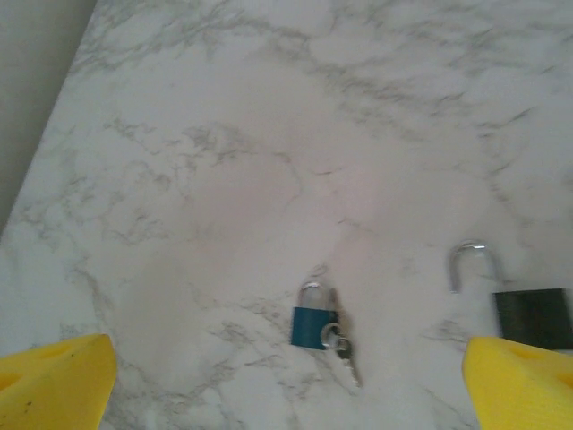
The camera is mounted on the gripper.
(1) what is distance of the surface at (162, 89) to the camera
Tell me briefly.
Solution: The surface at (162, 89) sits 15.1 in from the camera.
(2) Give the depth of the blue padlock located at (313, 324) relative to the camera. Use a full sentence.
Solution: The distance from the camera to the blue padlock located at (313, 324) is 8.7 in.
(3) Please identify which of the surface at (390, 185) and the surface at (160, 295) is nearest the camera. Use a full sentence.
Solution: Comparing how far the surface at (390, 185) and the surface at (160, 295) are from the camera, the nearer is the surface at (390, 185).
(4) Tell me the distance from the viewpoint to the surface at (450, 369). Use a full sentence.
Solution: The estimated depth of the surface at (450, 369) from the camera is 7.5 in.
